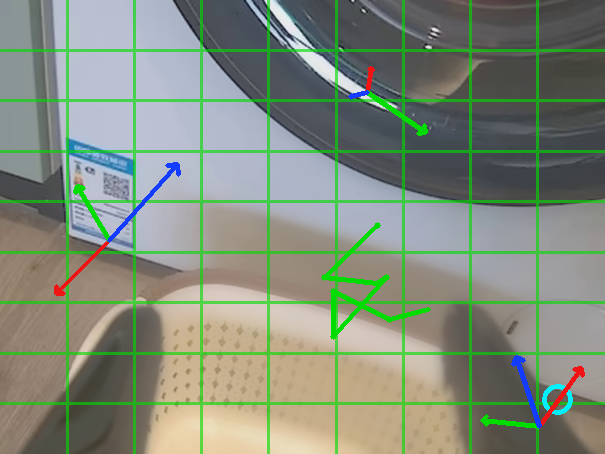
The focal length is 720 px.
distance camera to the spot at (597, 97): 468 mm
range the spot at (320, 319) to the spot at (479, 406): 487 mm
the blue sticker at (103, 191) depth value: 697 mm
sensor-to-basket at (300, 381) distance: 608 mm
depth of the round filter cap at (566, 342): 655 mm
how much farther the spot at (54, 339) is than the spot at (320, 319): 122 mm
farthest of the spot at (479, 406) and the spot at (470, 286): The spot at (470, 286)
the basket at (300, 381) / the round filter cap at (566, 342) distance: 250 mm
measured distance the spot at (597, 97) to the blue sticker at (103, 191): 450 mm
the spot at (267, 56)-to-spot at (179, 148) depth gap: 114 mm
